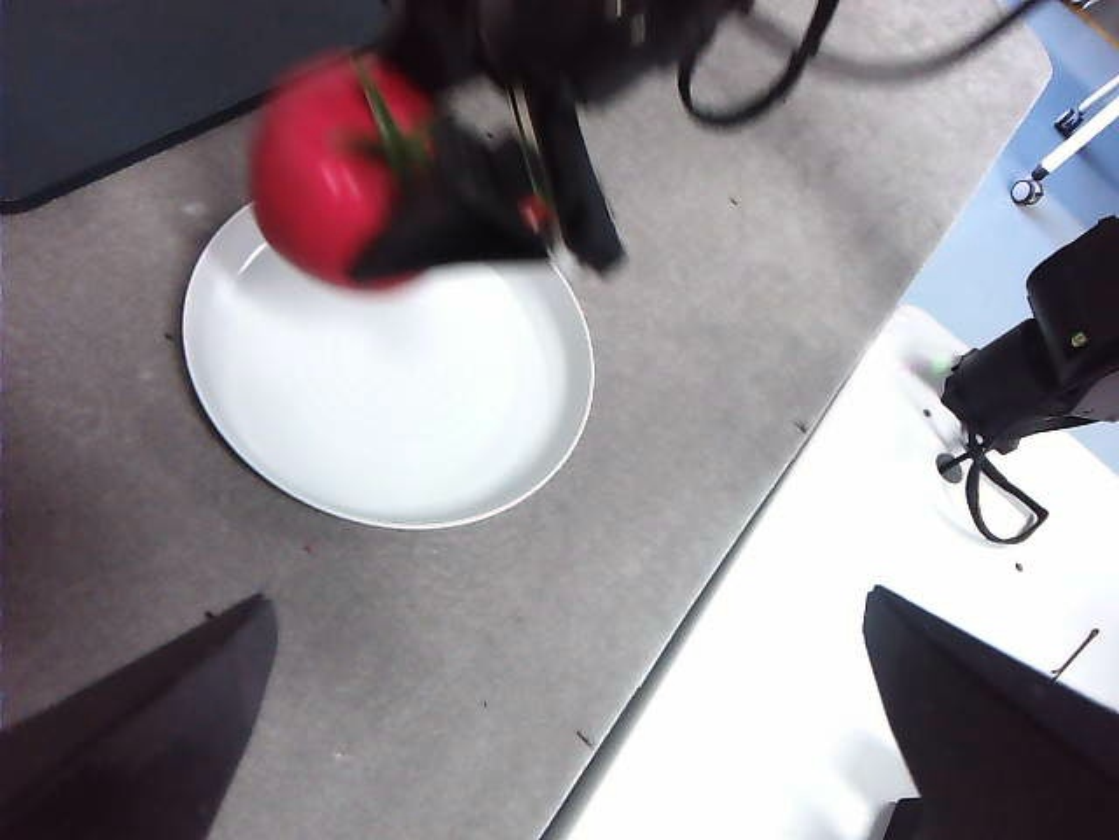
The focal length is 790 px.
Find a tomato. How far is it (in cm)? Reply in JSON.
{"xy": [324, 167], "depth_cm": 25.9}
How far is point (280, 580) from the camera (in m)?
0.321
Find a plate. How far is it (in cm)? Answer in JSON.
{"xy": [389, 392], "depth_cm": 36.8}
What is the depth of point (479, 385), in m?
0.389
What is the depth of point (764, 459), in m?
0.445
